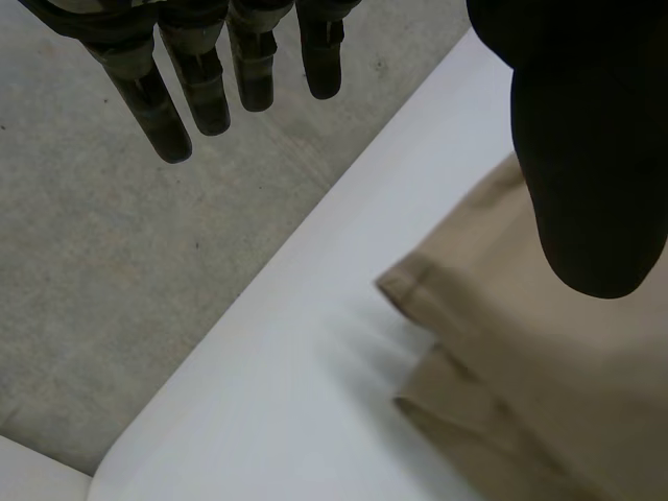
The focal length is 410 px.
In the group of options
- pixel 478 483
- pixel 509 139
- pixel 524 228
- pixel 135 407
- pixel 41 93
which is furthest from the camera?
pixel 135 407

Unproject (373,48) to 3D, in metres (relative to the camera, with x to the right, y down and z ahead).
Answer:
(0.063, -0.342, 0.677)

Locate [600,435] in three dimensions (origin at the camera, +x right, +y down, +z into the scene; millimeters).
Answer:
(107, 73, 164)

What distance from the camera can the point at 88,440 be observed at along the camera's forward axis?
0.597m

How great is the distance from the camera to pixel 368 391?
10.87 inches

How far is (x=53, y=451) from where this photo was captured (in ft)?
1.908

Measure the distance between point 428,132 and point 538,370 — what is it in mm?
389

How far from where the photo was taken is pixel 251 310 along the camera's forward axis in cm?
56.1

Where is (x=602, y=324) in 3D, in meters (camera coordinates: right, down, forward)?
(0.128, 0.034, 0.195)

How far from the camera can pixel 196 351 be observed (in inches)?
24.44

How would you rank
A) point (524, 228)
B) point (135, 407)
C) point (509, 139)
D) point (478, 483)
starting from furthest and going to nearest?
point (135, 407)
point (509, 139)
point (524, 228)
point (478, 483)

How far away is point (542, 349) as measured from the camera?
0.676 ft

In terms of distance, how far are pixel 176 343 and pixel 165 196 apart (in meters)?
0.224

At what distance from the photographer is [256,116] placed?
621mm

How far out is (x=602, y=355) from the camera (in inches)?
7.27

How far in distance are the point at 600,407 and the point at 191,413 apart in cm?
42.9

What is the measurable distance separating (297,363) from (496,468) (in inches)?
8.43

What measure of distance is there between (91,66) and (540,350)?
0.610 meters

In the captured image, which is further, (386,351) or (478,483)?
(386,351)

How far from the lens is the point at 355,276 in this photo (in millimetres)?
402

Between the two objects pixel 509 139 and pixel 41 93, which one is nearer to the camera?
pixel 509 139

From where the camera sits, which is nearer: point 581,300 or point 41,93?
point 581,300

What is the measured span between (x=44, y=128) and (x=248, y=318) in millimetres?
360
